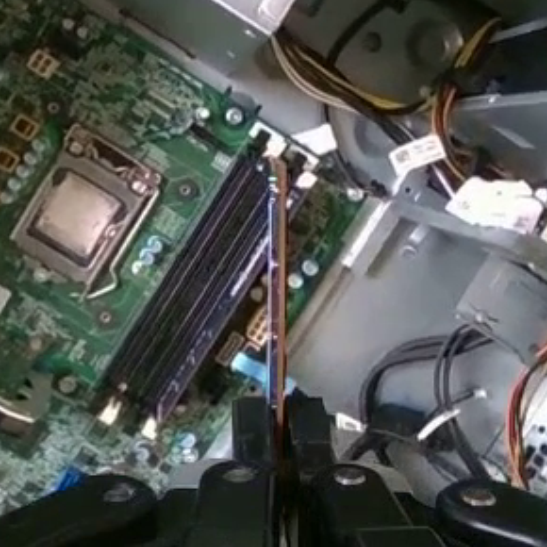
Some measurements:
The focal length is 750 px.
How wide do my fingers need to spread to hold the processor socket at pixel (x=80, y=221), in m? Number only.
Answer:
0.050
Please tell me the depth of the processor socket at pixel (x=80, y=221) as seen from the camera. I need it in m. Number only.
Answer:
0.361
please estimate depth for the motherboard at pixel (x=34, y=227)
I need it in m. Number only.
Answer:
0.360
